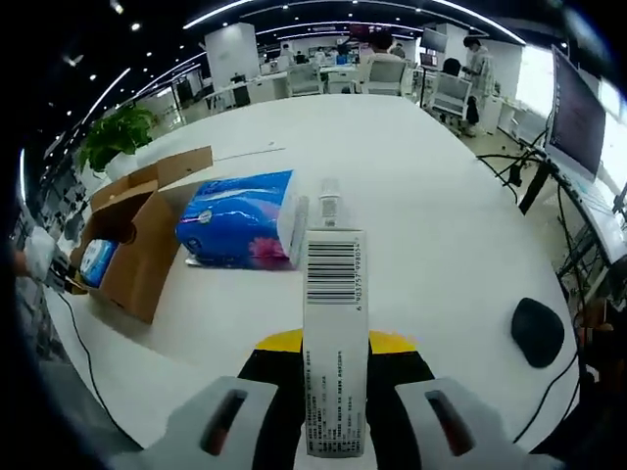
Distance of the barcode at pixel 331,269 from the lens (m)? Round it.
Around 0.09 metres.
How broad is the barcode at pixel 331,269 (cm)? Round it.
2 centimetres
